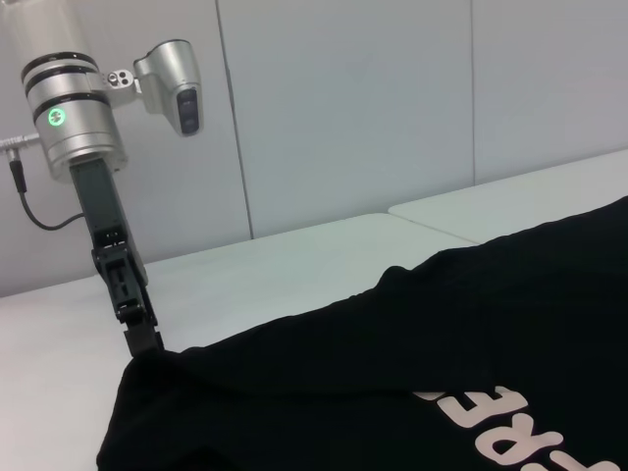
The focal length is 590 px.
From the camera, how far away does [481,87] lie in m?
0.937

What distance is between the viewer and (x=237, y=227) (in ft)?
2.695

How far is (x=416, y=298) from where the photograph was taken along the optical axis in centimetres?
55.1

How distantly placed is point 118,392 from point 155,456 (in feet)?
0.306

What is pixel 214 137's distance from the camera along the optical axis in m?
0.775

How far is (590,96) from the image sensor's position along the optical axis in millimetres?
1039

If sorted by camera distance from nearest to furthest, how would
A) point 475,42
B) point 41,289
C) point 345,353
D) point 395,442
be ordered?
point 395,442 < point 345,353 < point 41,289 < point 475,42

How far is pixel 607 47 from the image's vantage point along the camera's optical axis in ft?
3.363

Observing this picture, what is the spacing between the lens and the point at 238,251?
2.530ft

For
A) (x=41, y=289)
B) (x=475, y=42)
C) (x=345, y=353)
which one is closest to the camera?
(x=345, y=353)

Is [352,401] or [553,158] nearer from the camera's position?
[352,401]

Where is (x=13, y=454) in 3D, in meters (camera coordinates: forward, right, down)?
(0.392, -0.201, 0.143)

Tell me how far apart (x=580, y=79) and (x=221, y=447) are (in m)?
0.914

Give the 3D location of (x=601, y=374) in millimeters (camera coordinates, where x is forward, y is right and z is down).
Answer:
(404, 189, 93)

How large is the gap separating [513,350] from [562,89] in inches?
27.71

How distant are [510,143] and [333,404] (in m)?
0.721

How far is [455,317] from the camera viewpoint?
508 millimetres

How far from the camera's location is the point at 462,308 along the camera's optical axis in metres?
0.524

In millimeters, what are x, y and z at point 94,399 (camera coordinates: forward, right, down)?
(450, -169, 122)

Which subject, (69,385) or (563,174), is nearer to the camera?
(69,385)

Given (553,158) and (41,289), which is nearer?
(41,289)

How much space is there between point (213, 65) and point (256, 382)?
0.460m

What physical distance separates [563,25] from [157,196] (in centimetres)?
70.1
